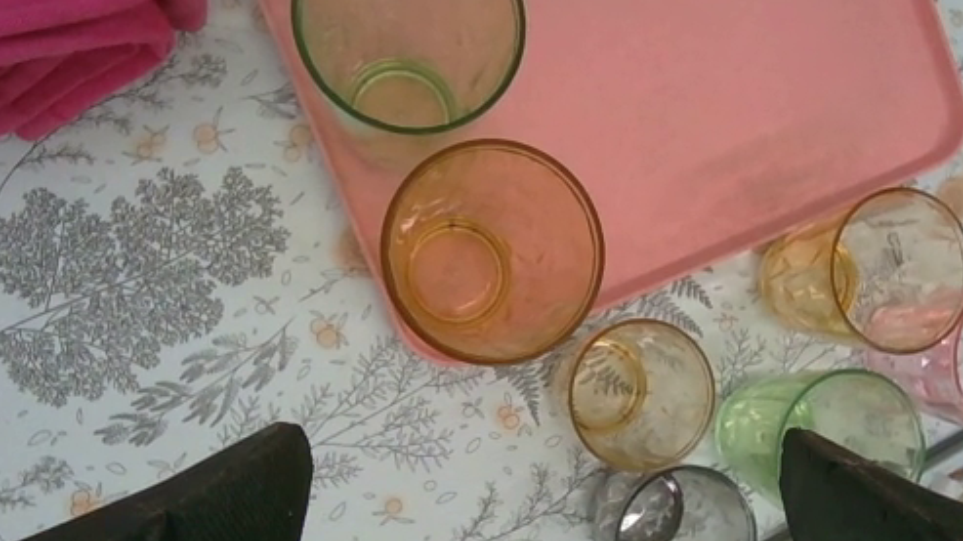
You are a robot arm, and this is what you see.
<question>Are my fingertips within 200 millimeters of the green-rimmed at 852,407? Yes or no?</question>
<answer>no</answer>
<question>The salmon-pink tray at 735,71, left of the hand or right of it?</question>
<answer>right</answer>
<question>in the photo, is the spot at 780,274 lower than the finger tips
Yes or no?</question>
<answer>no</answer>
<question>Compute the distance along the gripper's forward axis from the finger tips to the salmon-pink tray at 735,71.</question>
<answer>335 millimeters</answer>
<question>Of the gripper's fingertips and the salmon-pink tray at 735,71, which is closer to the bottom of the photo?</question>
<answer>the gripper's fingertips</answer>
